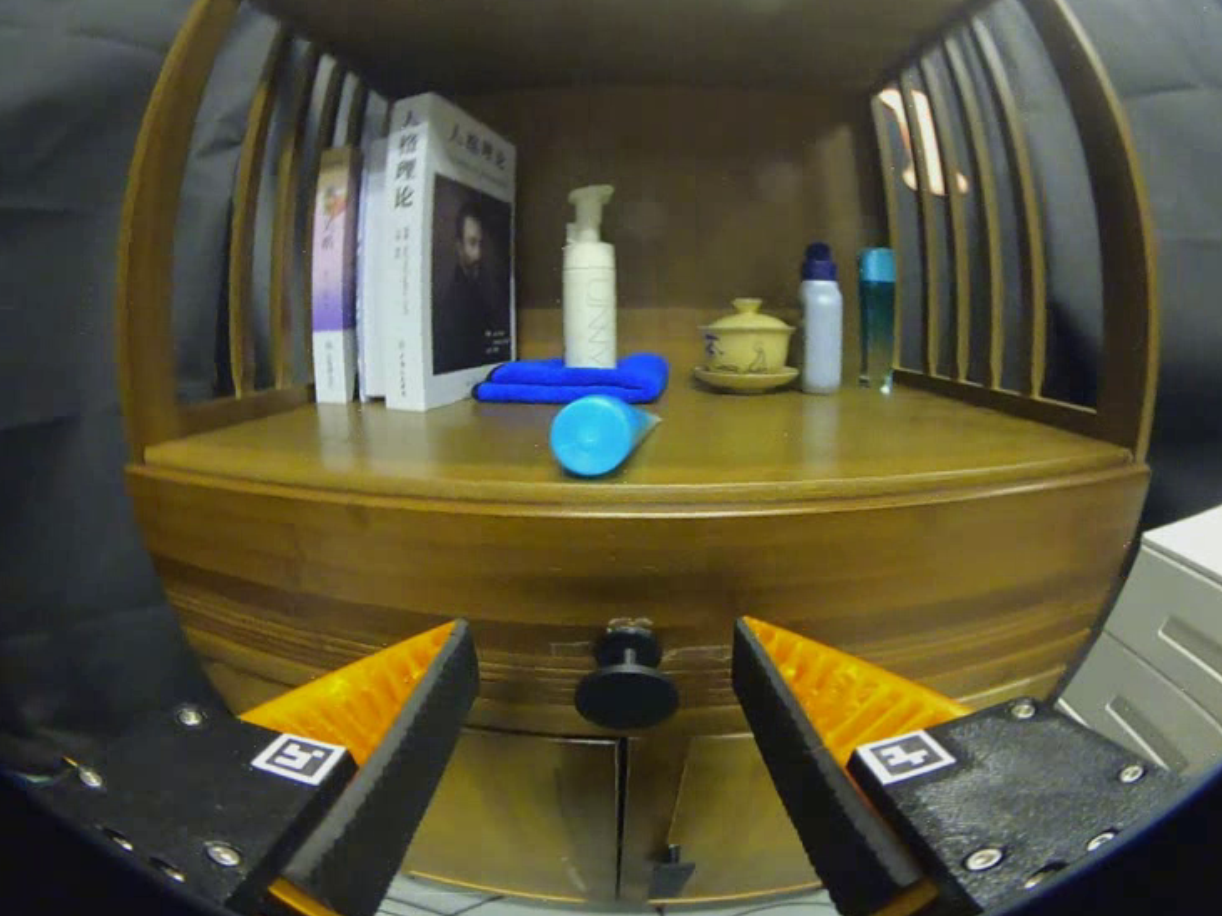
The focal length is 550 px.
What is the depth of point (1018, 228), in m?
0.280
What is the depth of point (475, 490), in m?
0.206
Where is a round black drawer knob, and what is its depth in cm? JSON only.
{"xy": [626, 687], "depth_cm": 15.6}
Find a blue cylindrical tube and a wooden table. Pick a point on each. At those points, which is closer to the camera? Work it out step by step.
Blue cylindrical tube: pixel (599, 433), depth: about 20.6 cm
Wooden table: pixel (856, 452), depth: about 24.1 cm
Depths: 20.6 < 24.1
Answer: blue cylindrical tube
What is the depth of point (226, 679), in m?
0.221
